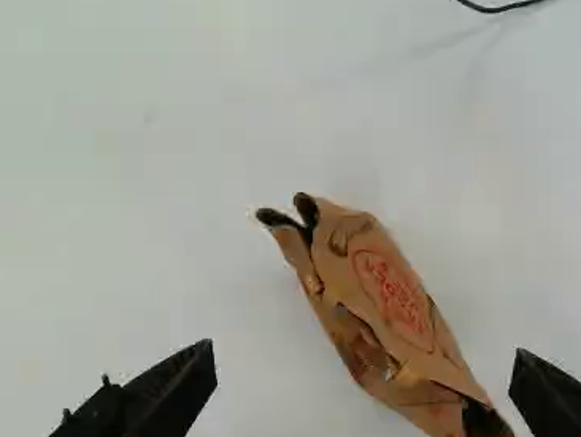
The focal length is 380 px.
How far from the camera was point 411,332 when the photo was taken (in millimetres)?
483

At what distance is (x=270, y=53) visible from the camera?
2.721 ft

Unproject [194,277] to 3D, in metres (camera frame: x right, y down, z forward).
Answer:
(-0.182, 0.115, 0.767)

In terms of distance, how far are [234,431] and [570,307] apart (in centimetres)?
68.5

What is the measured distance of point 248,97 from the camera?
818 mm

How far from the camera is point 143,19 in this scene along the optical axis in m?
0.886

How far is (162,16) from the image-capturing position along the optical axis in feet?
2.890

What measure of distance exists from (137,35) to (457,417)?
0.906 meters

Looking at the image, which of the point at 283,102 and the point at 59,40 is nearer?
the point at 283,102

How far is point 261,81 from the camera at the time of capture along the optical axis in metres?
0.821

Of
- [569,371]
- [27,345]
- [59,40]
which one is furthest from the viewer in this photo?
[59,40]

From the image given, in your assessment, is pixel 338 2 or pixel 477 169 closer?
pixel 477 169

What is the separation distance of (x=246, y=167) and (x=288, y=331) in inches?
12.94

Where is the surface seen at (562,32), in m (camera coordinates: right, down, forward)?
(0.552, -0.383, 0.738)

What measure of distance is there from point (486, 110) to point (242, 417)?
763 mm

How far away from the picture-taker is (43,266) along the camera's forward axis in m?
0.817

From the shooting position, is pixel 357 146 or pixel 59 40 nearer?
pixel 357 146

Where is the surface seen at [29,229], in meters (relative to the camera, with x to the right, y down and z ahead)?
(-0.497, 0.028, 0.836)

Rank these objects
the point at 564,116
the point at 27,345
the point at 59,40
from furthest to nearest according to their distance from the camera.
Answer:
the point at 59,40 > the point at 27,345 > the point at 564,116

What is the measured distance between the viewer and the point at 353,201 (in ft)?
2.442

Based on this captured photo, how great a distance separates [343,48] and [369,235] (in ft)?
1.380

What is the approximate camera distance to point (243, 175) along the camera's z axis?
78.9 cm

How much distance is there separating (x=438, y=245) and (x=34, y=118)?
2.746 feet
